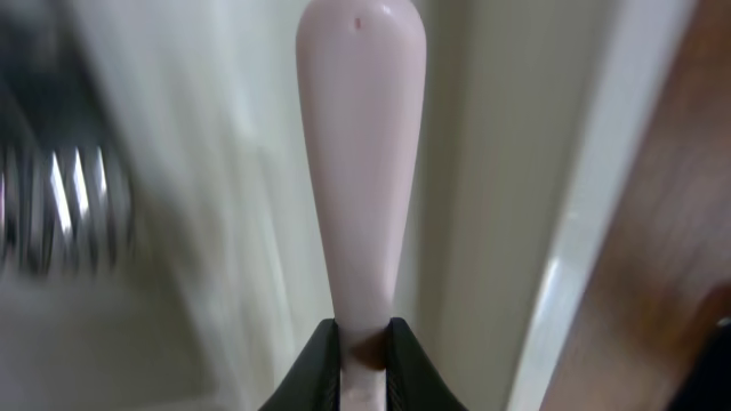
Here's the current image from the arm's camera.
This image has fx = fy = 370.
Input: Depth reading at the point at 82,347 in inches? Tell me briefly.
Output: Around 6.0 inches.
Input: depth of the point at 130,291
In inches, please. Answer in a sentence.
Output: Its depth is about 5.6 inches.
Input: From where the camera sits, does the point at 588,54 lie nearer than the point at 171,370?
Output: Yes
